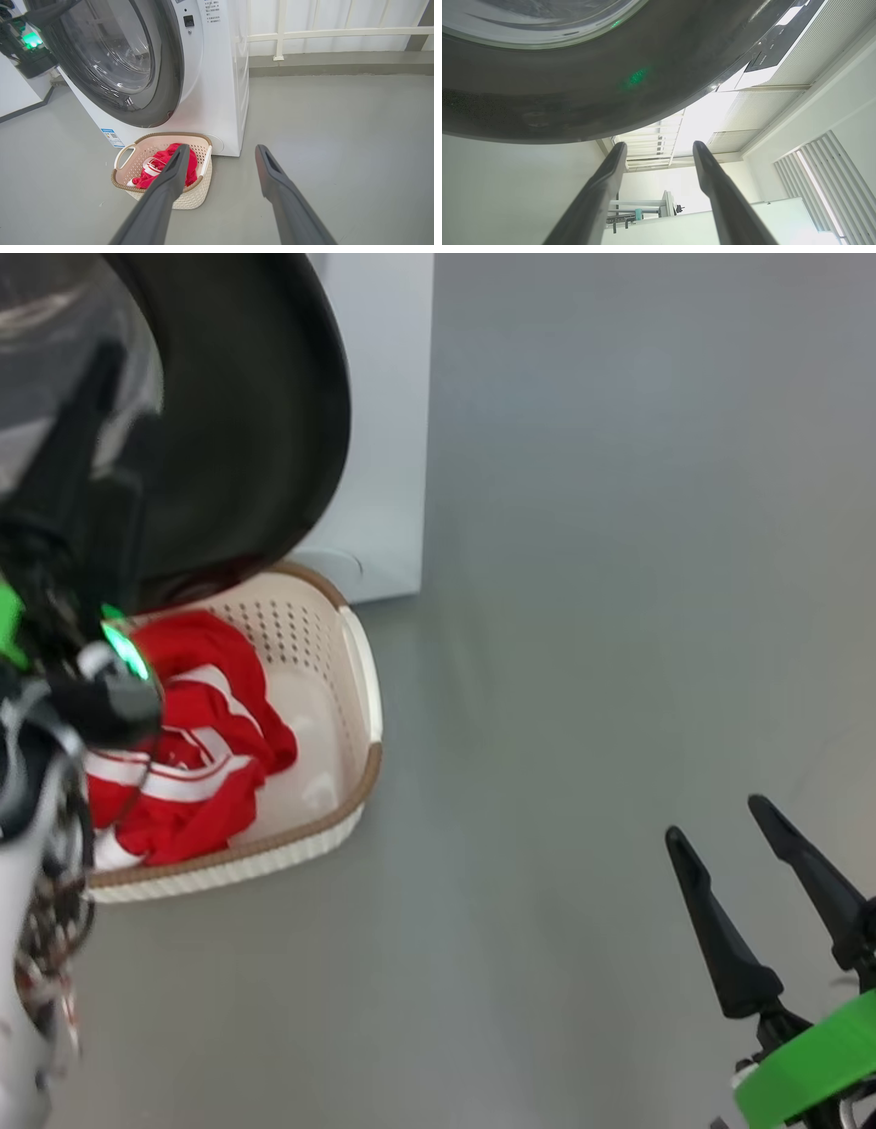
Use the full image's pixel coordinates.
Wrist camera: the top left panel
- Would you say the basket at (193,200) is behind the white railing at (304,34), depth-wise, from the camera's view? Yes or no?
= no
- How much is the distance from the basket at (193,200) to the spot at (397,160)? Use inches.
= 29
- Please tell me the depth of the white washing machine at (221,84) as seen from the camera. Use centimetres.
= 46
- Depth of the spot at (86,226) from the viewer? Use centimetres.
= 55
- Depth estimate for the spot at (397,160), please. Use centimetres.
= 56
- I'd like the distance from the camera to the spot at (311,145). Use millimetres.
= 671
